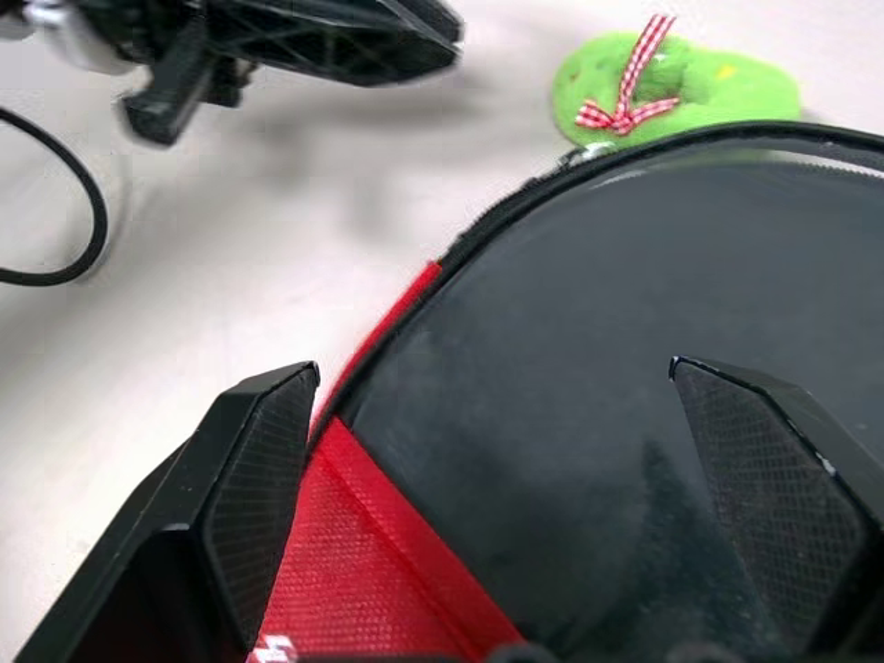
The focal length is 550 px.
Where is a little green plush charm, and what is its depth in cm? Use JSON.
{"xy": [627, 90], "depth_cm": 20.3}
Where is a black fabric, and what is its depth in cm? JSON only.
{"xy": [520, 410], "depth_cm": 13.9}
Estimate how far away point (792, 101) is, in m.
0.189
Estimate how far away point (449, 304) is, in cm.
16.6
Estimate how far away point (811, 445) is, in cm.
6.7
